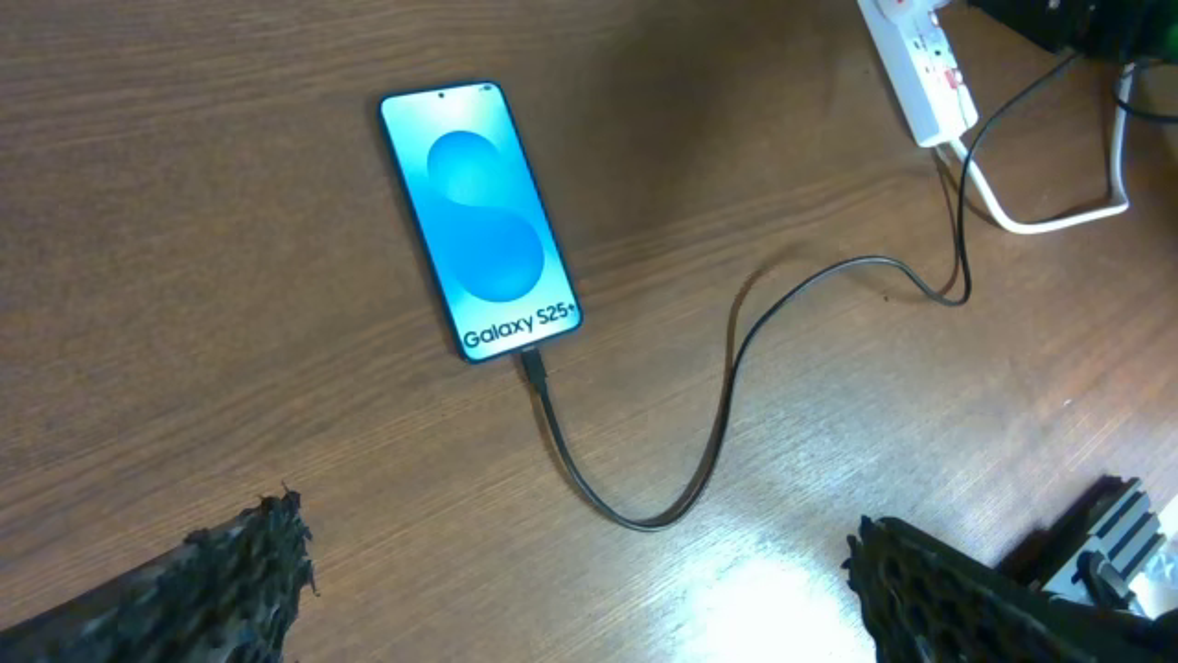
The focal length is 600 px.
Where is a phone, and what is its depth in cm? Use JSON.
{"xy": [501, 275], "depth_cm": 34.3}
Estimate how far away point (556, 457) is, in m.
0.344
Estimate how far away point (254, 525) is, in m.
0.087
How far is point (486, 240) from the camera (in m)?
0.343
